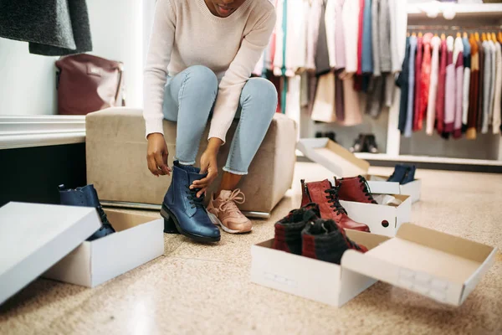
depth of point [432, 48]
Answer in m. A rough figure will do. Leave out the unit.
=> 3.44
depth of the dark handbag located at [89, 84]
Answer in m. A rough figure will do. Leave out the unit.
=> 2.49
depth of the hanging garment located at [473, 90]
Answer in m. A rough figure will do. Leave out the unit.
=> 3.40
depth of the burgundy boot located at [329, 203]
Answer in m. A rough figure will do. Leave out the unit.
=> 1.65
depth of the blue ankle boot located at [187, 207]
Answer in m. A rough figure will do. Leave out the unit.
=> 1.57
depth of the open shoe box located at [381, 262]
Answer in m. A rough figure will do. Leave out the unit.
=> 1.18
